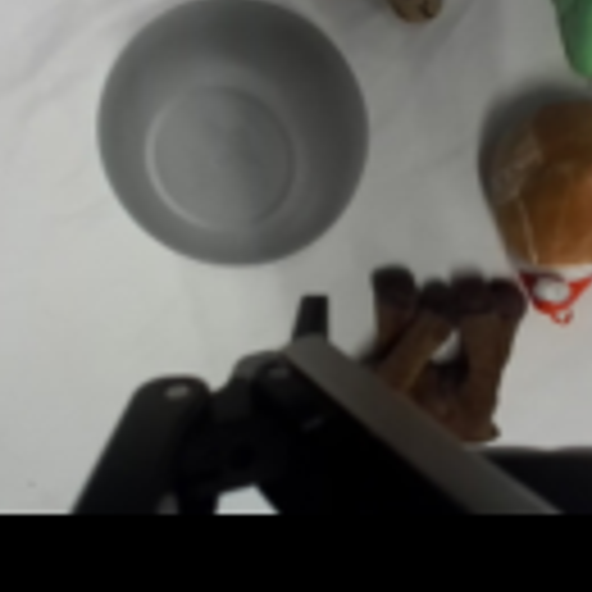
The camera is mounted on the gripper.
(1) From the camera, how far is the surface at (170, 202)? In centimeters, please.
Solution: Around 32.3 cm.
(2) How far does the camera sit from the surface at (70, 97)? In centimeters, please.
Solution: Around 36.1 cm.
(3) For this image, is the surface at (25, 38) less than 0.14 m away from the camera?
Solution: No.
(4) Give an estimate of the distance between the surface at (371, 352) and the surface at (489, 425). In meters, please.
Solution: Around 0.108 m.
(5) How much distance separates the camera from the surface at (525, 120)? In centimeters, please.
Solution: Around 30.9 cm.
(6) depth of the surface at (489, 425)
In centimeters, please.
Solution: Around 42.7 cm.
